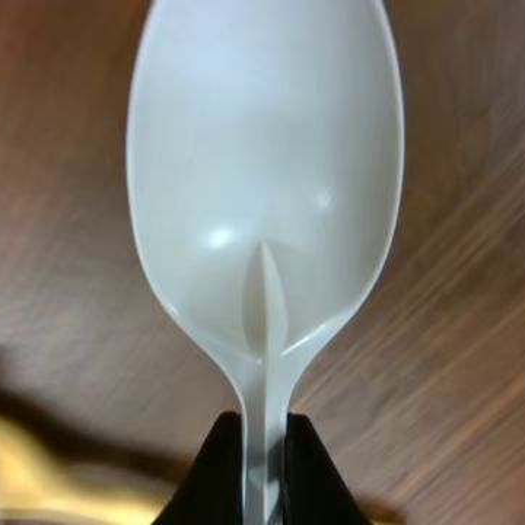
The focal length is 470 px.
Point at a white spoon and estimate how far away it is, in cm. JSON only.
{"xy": [264, 115], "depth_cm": 9.4}
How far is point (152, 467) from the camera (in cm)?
13.7
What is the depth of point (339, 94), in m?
0.094
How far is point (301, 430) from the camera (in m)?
0.081
